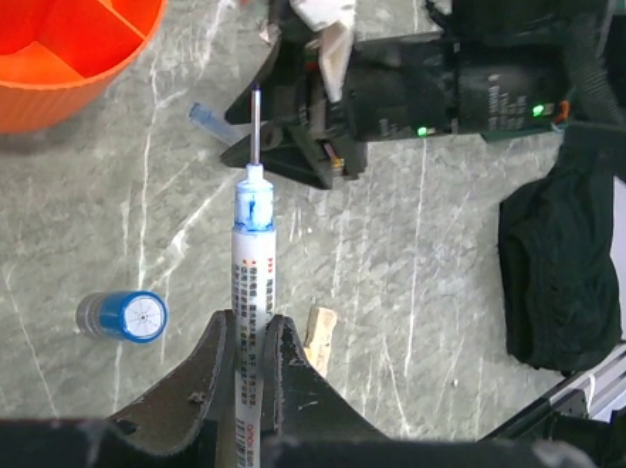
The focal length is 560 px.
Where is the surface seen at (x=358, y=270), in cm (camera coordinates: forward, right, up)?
(49.5, 4.0, -3.2)

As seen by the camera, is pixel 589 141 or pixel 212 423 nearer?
pixel 212 423

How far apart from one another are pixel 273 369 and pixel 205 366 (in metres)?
0.01

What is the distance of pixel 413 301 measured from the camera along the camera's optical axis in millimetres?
542

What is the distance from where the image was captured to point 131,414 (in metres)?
0.08

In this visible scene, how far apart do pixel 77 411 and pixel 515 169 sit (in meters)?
0.58

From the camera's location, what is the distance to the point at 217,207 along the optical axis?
402mm

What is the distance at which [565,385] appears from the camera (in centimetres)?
74.0

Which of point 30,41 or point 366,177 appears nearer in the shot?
point 30,41

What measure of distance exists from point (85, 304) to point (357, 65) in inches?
8.10

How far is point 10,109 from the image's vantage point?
247mm

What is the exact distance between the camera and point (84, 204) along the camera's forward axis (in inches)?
13.19

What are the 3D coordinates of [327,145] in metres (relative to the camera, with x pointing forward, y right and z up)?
(0.318, 0.008, 0.050)

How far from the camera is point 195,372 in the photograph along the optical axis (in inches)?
3.85

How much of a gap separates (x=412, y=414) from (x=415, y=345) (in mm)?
66

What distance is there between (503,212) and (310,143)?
1.398 feet

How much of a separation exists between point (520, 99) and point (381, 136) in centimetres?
7.4

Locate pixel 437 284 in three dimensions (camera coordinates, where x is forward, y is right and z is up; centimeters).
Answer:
(57.1, 12.6, -5.2)

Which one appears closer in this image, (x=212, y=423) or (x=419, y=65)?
(x=212, y=423)

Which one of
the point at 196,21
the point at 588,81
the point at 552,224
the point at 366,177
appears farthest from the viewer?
the point at 552,224

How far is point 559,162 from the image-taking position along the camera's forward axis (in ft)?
2.56

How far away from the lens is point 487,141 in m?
0.66

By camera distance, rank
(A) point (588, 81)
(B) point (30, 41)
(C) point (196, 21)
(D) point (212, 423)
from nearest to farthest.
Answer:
(D) point (212, 423) → (A) point (588, 81) → (B) point (30, 41) → (C) point (196, 21)
